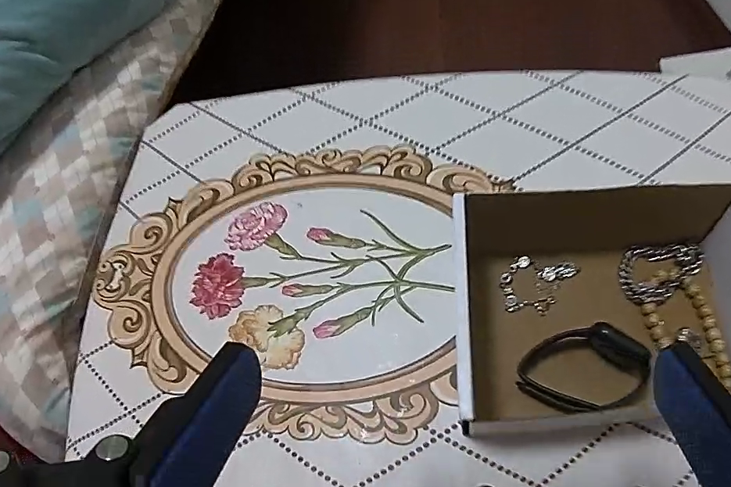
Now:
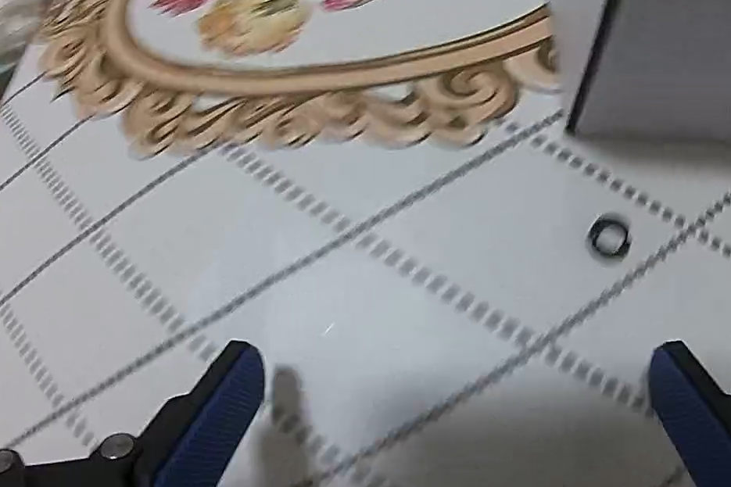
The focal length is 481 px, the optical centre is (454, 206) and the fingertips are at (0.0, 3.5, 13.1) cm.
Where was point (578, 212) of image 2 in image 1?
[468, 482]
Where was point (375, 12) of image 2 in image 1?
[348, 340]
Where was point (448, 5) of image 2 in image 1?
[395, 335]
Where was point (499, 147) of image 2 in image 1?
[425, 444]
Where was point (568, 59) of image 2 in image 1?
[463, 391]
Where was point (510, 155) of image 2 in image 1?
[431, 449]
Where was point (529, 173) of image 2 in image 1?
[441, 460]
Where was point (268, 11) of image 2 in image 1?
[277, 332]
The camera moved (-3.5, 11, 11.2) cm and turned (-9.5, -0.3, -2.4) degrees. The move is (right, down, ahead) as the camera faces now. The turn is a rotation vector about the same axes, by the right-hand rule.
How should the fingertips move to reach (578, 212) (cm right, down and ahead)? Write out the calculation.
Same point in image 1: (468, 482)
Lens distortion: too large to triangulate
Depth ≈ 14.3 cm
Right of the camera = (x - centre x) · depth / focal length = (578 - 454) · 14.3 / 481 = 3.7 cm
Down from the camera = (y - centre y) · depth / focal length = (212 - 206) · 14.3 / 481 = 0.2 cm
From the fingertips = (right, down, depth) - fingertips = (3.7, 0.2, 14.3) - (0.0, 3.5, 13.1) = (3.7, -3.3, 1.2) cm
Between the fingers? no
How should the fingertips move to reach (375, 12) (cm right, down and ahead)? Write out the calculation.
Same point in image 1: (348, 340)
Lens distortion: too large to triangulate
Depth ≈ 17.8 cm
Right of the camera ≈ -3.1 cm
Down from the camera ≈ -7.7 cm
From the fingertips = (right, down, depth) - fingertips = (-3.1, -7.7, 17.8) - (0.0, 3.5, 13.1) = (-3.1, -11.2, 4.7) cm
Between the fingers? no
